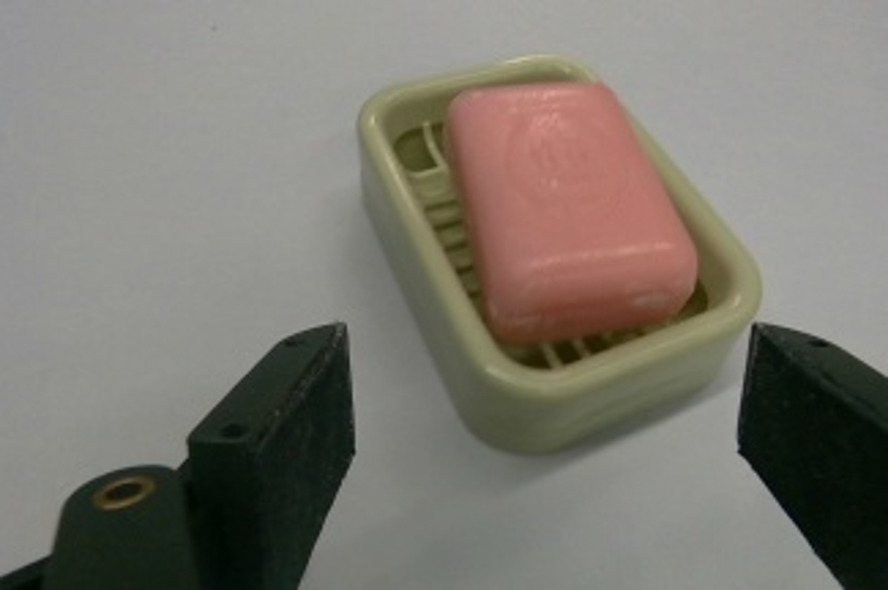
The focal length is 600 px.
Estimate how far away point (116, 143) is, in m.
0.22
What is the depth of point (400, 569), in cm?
14.5
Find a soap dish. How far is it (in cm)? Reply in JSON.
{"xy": [542, 394], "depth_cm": 13.8}
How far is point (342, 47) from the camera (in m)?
0.26
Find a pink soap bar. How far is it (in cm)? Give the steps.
Pixel: (583, 244)
Opposite edges: (468, 227), (663, 184)
Size in the image = √((663 - 468)² + (227 - 184)²) = 200 px
True size ≈ 5.3 cm
Distance from the camera = focal length × true size / size in the image = 600 × 5.3 / 200 = 15.9 cm
